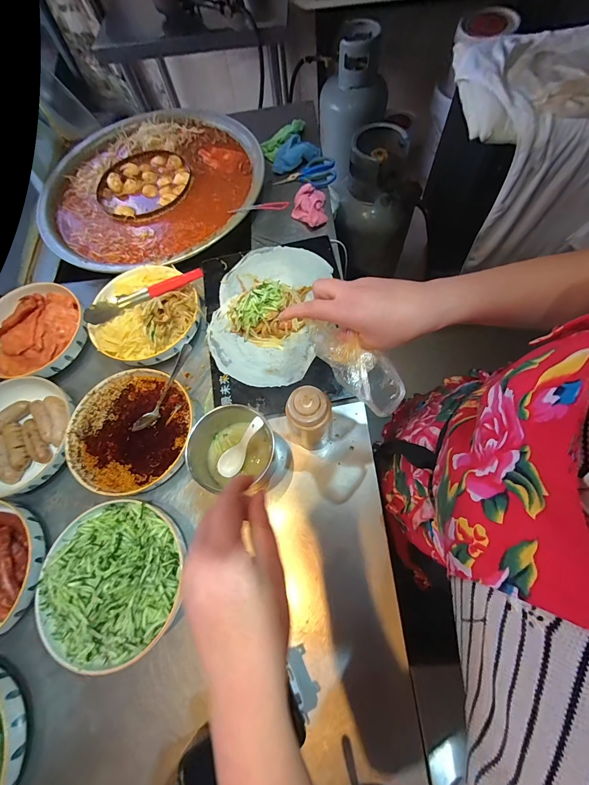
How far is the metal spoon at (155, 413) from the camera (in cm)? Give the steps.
Opposite edges: (192, 346), (136, 432)
Actual size across the view ≈ 19.1 cm
Size in pixels = √((192 - 136)² + (432 - 346)²) = 103 px
Focal length ≈ 320 px
Distance from the camera = focal length · actual size / size in pixels = 320 · 19.1 / 103 = 59.3 cm
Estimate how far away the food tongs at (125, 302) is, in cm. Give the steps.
Opposite edges: (84, 319), (203, 274)
Actual size across the view ≈ 25.4 cm
Size in pixels = √((203 - 84)² + (319 - 274)²) = 127 px
Distance from the camera = focal length · actual size / size in pixels = 320 · 25.4 / 127 = 64.0 cm
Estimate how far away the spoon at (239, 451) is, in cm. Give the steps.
Opposite edges: (257, 415), (226, 478)
Actual size across the view ≈ 12.0 cm
Size in pixels = √((257 - 226)² + (478 - 415)²) = 70 px
Distance from the camera = focal length · actual size / size in pixels = 320 · 12.0 / 70 = 54.9 cm
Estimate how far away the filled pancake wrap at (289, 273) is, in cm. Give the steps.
Opposite edges: (280, 246), (251, 386)
Actual size across the view ≈ 29.3 cm
Size in pixels = √((280 - 251)² + (386 - 246)²) = 143 px
Distance from the camera = focal length · actual size / size in pixels = 320 · 29.3 / 143 = 65.6 cm
